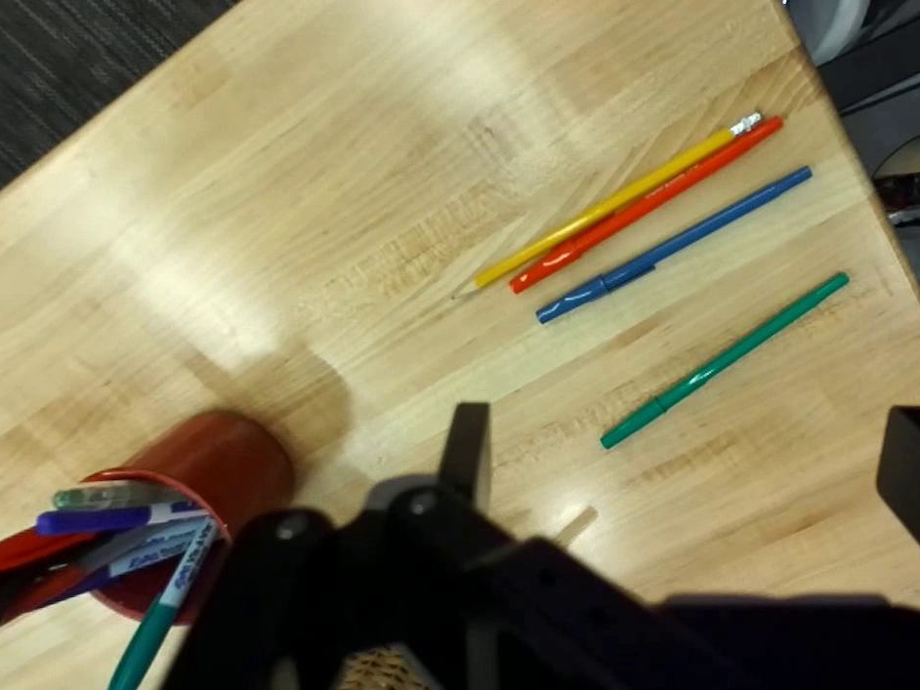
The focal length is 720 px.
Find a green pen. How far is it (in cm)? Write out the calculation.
Position in the image: (725, 362)
Edge pixels: (601, 445), (847, 276)
Span in pixels = √((847 - 601)² + (445 - 276)²) = 298 px
Physical span ≈ 15.4 cm
Depth = focal length · physical span / span in pixels = 720 · 15.4 / 298 = 37.2 cm
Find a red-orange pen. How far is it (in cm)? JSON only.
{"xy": [647, 206], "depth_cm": 35.2}
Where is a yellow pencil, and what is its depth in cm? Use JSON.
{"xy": [605, 207], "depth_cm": 35.4}
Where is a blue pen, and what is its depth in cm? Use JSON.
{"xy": [673, 245], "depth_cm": 35.8}
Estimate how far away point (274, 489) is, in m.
0.405
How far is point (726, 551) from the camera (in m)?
0.418
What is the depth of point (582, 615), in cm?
8.3
